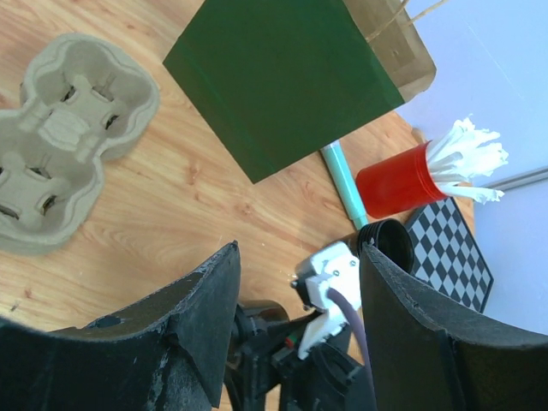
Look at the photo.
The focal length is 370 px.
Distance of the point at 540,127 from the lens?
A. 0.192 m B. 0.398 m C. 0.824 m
C.
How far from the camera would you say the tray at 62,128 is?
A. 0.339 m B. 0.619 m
A.
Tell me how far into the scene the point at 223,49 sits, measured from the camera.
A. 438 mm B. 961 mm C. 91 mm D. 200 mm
A.
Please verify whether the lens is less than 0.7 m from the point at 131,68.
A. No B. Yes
B.
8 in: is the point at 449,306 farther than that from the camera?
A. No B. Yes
A.
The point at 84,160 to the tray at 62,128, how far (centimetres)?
3.2 cm.
